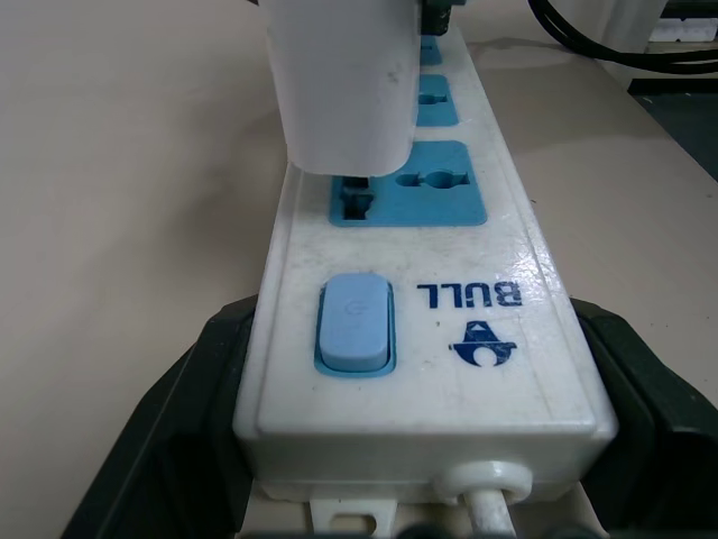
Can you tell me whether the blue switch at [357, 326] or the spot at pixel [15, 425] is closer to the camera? The blue switch at [357, 326].
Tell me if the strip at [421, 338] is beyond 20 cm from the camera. No.
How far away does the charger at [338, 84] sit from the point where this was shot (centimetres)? 6.7 cm.
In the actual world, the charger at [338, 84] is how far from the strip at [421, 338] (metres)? 0.042 m.
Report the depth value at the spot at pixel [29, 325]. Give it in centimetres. 11.4 cm.
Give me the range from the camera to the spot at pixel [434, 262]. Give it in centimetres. 8.5 cm.
